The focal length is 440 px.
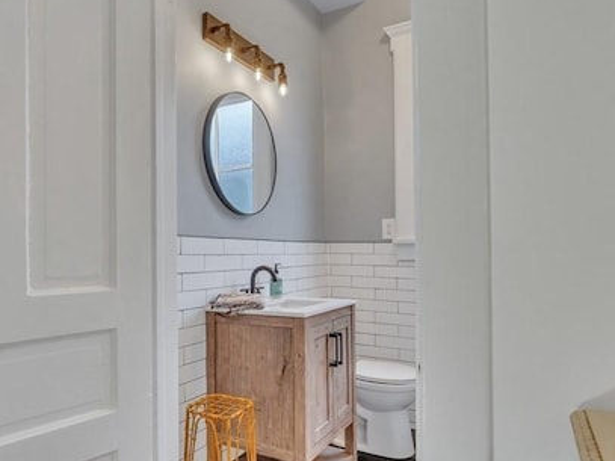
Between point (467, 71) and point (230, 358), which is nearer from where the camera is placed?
point (467, 71)

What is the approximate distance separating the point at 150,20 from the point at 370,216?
6.86ft

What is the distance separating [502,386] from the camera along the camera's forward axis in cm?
75

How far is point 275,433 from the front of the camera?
1807mm

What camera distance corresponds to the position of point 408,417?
2575 millimetres

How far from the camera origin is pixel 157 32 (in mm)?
1295

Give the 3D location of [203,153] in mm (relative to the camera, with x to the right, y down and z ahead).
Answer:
(-491, -352, 2026)

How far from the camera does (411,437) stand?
2.54 meters

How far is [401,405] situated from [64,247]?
1.99 metres

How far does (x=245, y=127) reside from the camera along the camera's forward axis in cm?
235

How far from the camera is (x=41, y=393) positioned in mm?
933

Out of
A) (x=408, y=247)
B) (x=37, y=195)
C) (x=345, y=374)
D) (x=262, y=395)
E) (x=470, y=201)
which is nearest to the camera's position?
(x=470, y=201)

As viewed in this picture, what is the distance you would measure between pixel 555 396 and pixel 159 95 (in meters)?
1.19

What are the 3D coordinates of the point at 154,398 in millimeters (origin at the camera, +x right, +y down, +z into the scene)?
(-441, 484, 1192)

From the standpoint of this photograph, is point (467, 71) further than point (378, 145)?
No

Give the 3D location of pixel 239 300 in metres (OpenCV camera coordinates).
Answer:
(-0.31, 0.31, 1.92)

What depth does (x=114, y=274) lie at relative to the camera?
3.65 ft

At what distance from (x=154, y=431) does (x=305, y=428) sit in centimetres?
75

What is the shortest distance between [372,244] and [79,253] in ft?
7.45

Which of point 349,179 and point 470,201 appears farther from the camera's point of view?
point 349,179

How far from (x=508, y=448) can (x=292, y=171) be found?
2.26m

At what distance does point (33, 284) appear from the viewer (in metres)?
0.94

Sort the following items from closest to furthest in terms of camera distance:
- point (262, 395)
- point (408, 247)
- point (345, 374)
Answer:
point (262, 395) → point (345, 374) → point (408, 247)
